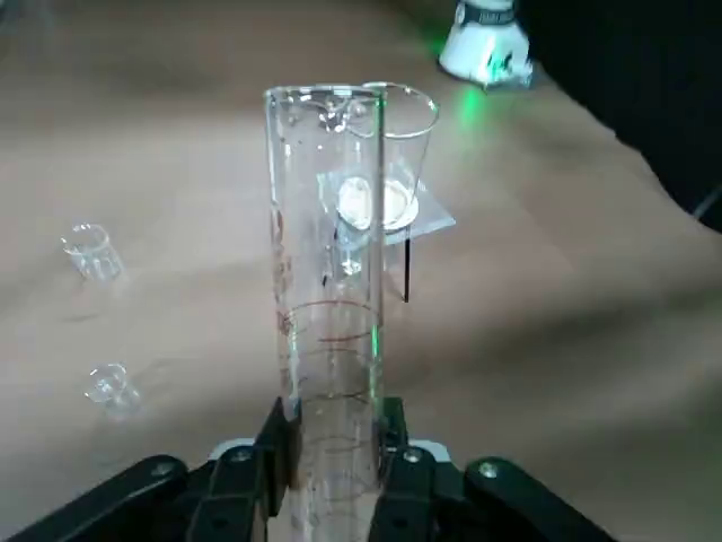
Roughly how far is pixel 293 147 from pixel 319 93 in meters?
0.014

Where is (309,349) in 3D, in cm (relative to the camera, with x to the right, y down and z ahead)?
(-1.5, 2.0, 12.2)

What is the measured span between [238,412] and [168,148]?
48.7 centimetres

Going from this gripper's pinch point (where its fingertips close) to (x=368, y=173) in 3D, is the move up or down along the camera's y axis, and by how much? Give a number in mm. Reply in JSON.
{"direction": "up", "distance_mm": 77}

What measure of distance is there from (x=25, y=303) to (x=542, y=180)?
79.6 cm

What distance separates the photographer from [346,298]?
12.0cm

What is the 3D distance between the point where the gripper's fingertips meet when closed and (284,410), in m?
0.030

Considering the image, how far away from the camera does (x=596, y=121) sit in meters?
0.936

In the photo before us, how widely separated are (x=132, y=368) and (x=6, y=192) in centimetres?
37.4

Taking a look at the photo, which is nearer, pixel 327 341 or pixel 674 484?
pixel 327 341

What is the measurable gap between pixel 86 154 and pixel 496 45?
2.716ft

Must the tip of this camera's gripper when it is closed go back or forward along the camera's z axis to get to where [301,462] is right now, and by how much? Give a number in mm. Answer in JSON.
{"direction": "back", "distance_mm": 26}

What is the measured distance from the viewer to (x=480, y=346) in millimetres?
548

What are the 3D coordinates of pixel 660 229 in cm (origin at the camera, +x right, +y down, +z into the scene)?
(49.8, -8.0, 72.7)

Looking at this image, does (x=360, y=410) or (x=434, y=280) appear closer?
(x=360, y=410)

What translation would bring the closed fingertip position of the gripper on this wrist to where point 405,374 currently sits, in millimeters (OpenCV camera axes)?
(58, 63, 356)

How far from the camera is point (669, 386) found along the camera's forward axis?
53.8cm

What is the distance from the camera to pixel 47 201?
0.625 metres

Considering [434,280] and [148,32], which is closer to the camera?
[434,280]

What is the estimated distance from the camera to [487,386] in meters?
0.514

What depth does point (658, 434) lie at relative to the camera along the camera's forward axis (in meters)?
0.497

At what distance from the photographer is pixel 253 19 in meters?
1.076

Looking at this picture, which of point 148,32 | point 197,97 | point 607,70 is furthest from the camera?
point 148,32

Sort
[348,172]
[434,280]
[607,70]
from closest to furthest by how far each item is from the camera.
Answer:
[348,172], [434,280], [607,70]

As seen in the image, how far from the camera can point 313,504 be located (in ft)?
0.435

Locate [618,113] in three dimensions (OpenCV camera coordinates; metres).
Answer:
(0.529, -0.339, 0.897)

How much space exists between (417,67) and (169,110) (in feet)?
1.817
